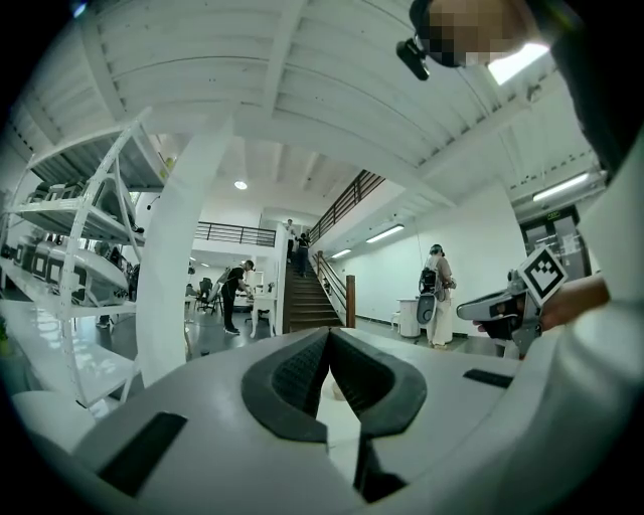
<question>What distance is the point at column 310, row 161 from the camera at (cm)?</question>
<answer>approx. 596 cm</answer>
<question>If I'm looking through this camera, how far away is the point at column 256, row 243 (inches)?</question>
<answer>approx. 258 in</answer>
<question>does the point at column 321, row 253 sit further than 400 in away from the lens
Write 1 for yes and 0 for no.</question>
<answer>0</answer>
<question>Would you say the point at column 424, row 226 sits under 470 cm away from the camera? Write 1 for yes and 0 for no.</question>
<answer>1</answer>
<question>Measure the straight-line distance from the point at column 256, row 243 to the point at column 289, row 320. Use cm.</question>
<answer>approx. 495 cm</answer>
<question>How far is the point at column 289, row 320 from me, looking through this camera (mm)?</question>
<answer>approx. 2648 mm</answer>
